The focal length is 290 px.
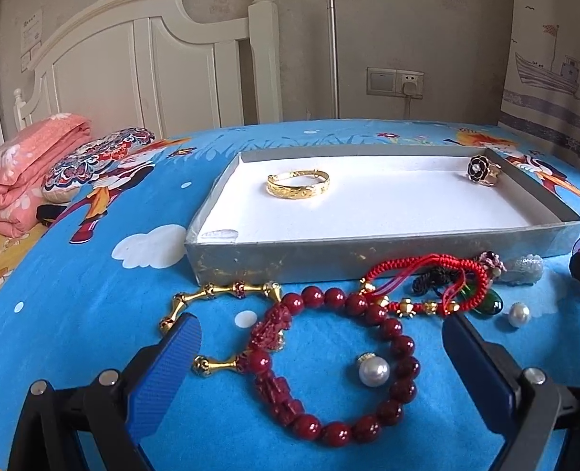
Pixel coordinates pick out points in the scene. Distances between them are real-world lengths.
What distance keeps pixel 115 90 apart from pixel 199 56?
38.7 cm

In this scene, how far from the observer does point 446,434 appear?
0.086 metres

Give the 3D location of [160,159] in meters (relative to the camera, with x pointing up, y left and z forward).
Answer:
(0.113, 0.200, 0.408)

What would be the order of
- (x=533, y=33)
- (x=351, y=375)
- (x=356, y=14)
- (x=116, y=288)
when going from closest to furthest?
(x=351, y=375) → (x=116, y=288) → (x=533, y=33) → (x=356, y=14)

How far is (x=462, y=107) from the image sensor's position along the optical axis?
0.736m

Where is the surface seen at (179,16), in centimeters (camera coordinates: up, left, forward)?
(68.7, 37.6, 69.6)

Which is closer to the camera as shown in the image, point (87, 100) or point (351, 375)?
point (351, 375)

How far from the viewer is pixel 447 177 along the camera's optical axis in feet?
0.909

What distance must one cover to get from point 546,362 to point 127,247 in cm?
30.3

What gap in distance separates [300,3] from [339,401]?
0.935m

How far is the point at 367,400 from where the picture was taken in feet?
0.353

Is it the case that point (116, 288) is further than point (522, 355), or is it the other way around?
point (116, 288)

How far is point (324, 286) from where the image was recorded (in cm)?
16.9

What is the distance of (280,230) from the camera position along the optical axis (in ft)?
0.721

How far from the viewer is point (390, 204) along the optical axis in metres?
0.239

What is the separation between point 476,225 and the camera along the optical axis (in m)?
0.202

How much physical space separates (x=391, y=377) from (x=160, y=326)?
122 mm

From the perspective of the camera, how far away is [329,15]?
0.616 meters

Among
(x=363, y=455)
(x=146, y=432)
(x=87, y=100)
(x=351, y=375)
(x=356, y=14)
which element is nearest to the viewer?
(x=146, y=432)

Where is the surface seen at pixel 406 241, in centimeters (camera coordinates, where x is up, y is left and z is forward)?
(-0.3, -6.3, 15.0)

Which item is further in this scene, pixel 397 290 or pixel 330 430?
pixel 397 290

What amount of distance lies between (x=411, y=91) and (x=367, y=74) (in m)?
0.141

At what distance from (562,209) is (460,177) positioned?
0.125 meters
